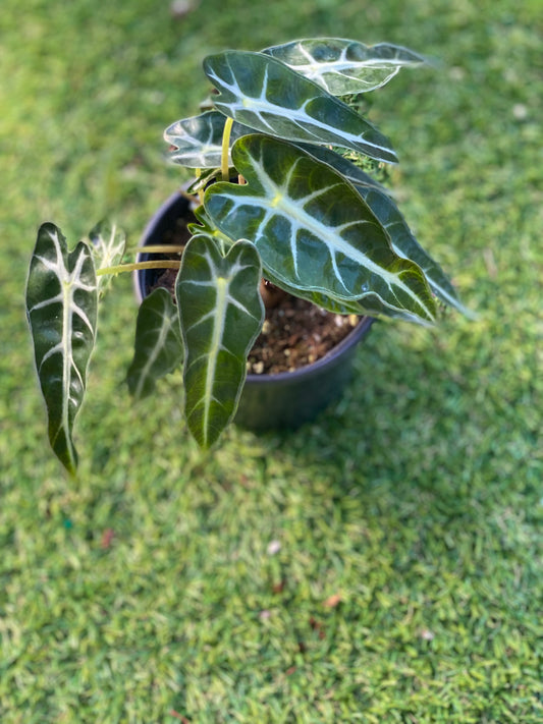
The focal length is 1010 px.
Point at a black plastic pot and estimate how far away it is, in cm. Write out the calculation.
Pixel: (267, 388)
Endpoints: (145, 229), (322, 408)
Apparent size = sqrt((322 - 145)**2 + (408 - 229)**2) = 252 px
Physical size ~ 14.1 cm
Distance = focal length * physical size / apparent size = 1010 * 14.1 / 252 = 56.5 cm
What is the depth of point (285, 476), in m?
0.620
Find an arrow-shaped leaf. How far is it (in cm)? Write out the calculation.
Pixel: (61, 331)
Endpoints: (57, 227), (71, 471)
Apparent size = sqrt((71 - 57)**2 + (471 - 227)**2) = 244 px
Physical size ~ 10.9 cm
Distance = focal length * physical size / apparent size = 1010 * 10.9 / 244 = 45.1 cm
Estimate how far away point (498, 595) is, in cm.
57.3
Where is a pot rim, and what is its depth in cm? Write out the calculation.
Pixel: (253, 376)
Endpoints: (143, 235), (330, 364)
Apparent size = sqrt((330 - 143)**2 + (364 - 235)**2) = 227 px
Physical size ~ 11.9 cm
Distance = focal length * physical size / apparent size = 1010 * 11.9 / 227 = 52.9 cm
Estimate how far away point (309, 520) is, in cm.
60.6
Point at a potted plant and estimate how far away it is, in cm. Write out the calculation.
Pixel: (247, 234)
Endpoints: (48, 414), (421, 60)
Apparent size = sqrt((421 - 48)**2 + (414 - 60)**2) = 514 px
Physical size ~ 22.9 cm
Distance = focal length * physical size / apparent size = 1010 * 22.9 / 514 = 45.0 cm
